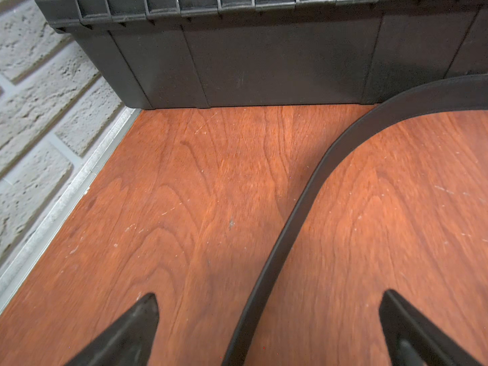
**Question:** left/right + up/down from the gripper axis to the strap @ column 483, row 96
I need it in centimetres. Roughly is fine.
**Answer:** 21 centimetres to the right, 5 centimetres up

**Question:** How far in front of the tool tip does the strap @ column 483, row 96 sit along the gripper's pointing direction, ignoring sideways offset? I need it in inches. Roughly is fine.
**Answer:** roughly 7 inches

